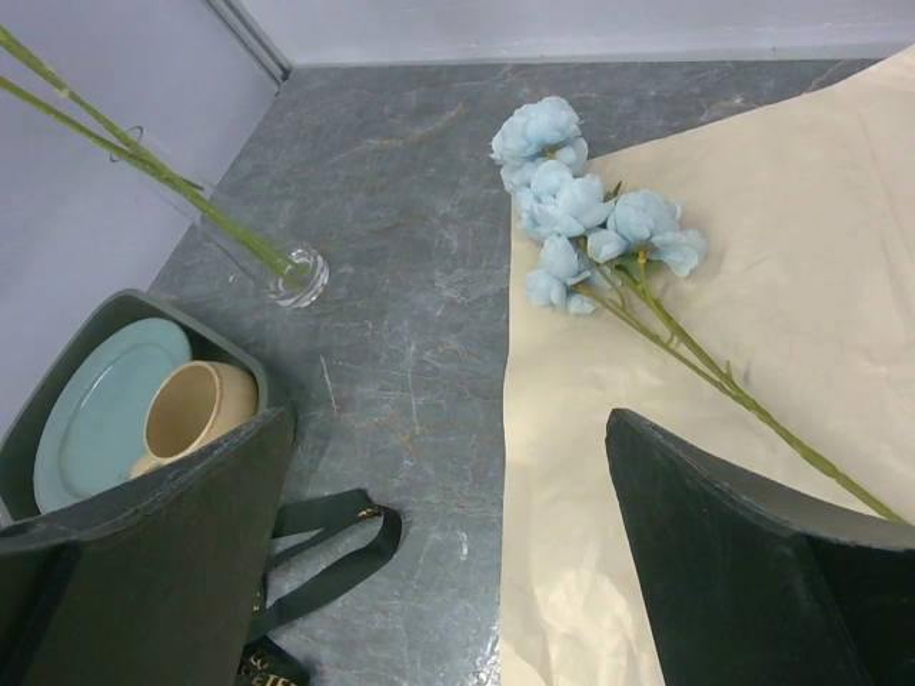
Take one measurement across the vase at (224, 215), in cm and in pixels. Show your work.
True size ≈ 21.8 cm
Opposite edges: (127, 131), (318, 297)
Size in the image = √((318 − 127)² + (297 − 131)²) = 253 px
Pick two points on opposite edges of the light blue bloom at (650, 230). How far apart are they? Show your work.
True size ≈ 6.6 cm
Opposite edges: (608, 223), (705, 240)
Size in the image = √((705 − 608)² + (240 − 223)²) = 98 px
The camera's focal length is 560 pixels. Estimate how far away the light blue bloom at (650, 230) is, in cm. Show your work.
Depth = focal length × true size / size in the image = 560 × 6.6 / 98 = 37.7 cm
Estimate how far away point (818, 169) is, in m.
0.393
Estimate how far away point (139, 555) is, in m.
0.078
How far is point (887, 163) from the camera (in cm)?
37.3
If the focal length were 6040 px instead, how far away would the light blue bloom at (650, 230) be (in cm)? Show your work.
Depth = focal length × true size / size in the image = 6040 × 6.6 / 98 = 406.8 cm
